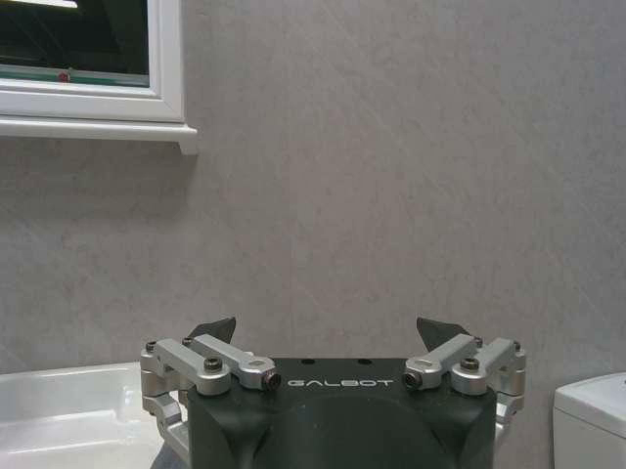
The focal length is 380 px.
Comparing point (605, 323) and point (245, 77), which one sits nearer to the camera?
point (245, 77)

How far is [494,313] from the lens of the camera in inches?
33.47

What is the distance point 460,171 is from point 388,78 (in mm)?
254

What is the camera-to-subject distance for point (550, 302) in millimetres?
888

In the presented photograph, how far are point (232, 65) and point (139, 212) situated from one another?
32.4cm

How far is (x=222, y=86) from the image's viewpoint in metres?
0.711

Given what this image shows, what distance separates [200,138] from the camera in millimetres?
700

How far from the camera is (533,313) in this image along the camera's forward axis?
2.873 ft

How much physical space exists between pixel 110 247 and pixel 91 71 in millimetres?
286

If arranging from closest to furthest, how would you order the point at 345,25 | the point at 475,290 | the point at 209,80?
the point at 209,80 → the point at 345,25 → the point at 475,290

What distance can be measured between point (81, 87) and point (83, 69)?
0.055m

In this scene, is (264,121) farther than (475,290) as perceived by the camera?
No

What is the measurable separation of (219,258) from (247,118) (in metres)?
0.270

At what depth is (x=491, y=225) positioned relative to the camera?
2.799ft

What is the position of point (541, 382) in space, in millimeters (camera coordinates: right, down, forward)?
(540, 338, 876)

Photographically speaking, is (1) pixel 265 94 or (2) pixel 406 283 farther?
(2) pixel 406 283

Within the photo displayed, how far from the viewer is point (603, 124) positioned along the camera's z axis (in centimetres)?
93.8

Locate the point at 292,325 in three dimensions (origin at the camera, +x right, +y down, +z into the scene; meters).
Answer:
(-0.031, 0.171, 0.736)

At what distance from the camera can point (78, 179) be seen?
0.645 metres

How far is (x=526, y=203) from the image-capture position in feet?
2.881

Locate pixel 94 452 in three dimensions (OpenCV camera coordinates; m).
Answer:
(-0.300, 0.303, 0.527)

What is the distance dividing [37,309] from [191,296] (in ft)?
0.809

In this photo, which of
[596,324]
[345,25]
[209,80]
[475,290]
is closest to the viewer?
[209,80]
